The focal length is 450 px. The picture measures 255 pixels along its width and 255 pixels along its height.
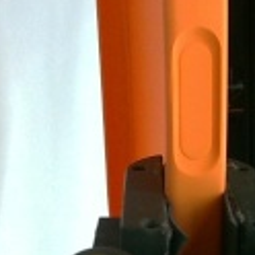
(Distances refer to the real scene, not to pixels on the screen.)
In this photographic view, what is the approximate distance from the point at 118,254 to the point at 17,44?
0.178 metres

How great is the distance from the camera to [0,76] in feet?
0.700

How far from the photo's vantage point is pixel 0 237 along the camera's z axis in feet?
0.669

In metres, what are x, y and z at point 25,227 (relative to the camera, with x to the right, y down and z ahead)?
(-0.051, 0.051, 0.225)

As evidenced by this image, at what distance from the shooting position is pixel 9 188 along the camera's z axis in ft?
0.698

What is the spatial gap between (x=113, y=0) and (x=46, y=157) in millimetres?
146

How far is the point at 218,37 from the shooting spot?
7.8 centimetres

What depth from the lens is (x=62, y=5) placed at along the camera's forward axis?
283mm

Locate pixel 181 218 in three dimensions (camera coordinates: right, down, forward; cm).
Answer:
(1.0, 1.7, 8.3)

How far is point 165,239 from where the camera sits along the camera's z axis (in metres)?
0.073

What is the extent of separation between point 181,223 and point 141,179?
0.014 m

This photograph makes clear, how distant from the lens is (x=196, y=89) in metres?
0.080

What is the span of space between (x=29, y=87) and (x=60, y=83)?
0.126 feet

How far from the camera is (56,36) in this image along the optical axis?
27.2 cm

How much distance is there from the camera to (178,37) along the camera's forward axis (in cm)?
7.9

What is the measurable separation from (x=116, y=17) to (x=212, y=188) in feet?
0.192

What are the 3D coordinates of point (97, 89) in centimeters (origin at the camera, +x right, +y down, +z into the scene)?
(-2.1, -2.7, 33.4)
